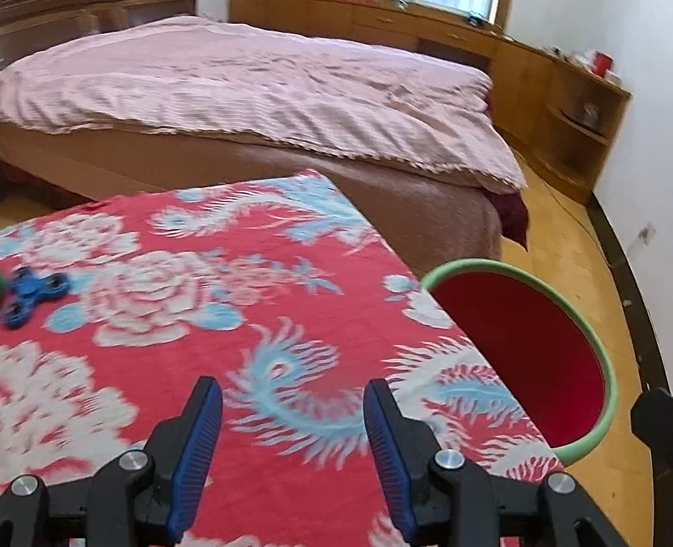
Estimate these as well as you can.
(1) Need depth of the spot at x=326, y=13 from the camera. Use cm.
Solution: 262.5
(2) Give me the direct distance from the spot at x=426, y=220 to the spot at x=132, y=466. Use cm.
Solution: 75.1
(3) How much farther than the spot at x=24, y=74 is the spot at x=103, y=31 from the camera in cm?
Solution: 57.0
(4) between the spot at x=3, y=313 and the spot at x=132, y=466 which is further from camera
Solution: spot at x=3, y=313
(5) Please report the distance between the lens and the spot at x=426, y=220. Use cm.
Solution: 76.7
